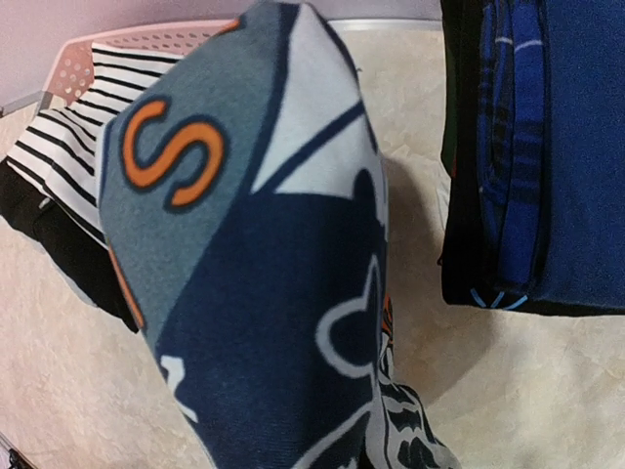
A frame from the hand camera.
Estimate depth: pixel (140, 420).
312 mm
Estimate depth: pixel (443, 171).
240 mm
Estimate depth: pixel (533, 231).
125 mm
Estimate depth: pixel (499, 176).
145 mm
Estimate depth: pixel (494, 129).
148 mm
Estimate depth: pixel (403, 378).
246 mm
